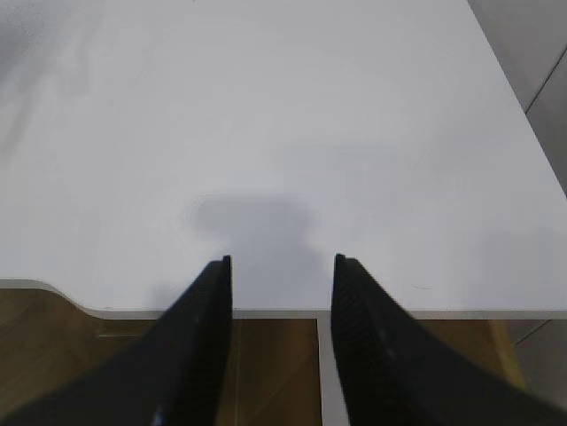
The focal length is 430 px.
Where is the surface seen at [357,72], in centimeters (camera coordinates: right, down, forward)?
(8.2, -14.1, 49.6)

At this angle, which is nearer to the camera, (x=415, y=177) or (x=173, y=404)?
(x=173, y=404)

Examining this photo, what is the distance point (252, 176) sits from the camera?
404 millimetres

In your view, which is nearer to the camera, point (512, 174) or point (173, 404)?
point (173, 404)

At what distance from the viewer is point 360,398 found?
0.302ft

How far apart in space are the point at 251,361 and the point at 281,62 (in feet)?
2.713

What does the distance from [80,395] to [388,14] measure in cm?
58.8

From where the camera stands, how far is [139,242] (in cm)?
35.8

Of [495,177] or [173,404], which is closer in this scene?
[173,404]

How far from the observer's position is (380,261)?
35.8 cm

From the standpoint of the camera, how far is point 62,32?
0.515 m

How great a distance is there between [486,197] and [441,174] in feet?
0.145

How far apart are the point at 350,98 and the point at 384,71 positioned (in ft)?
0.208

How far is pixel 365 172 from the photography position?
411mm

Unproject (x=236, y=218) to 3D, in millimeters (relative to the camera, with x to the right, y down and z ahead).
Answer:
(-42, 19, 376)

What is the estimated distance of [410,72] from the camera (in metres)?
0.499

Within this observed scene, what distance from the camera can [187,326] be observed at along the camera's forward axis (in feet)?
0.275

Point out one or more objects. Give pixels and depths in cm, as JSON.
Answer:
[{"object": "table", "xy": [266, 114], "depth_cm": 45.2}]
